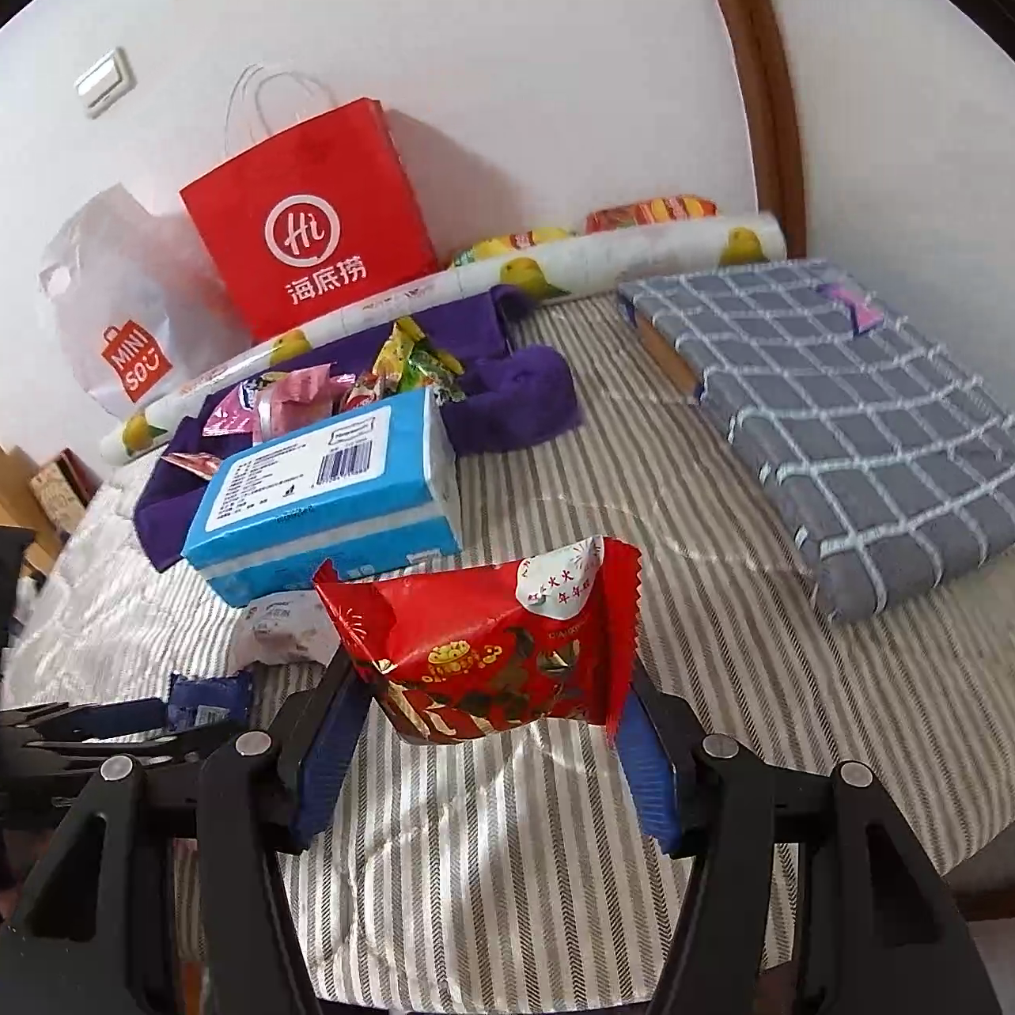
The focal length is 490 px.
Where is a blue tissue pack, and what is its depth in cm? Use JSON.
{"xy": [357, 488], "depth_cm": 22.4}
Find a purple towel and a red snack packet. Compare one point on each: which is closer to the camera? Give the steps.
Purple towel: pixel (528, 406), depth ≈ 29.2 cm
Red snack packet: pixel (488, 649), depth ≈ 9.2 cm
Depths: 9.2 < 29.2
Answer: red snack packet
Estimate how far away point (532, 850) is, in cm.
14.8
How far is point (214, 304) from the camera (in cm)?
48.1
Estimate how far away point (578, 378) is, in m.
0.35
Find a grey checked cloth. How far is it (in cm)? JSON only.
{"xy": [897, 474], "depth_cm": 18.3}
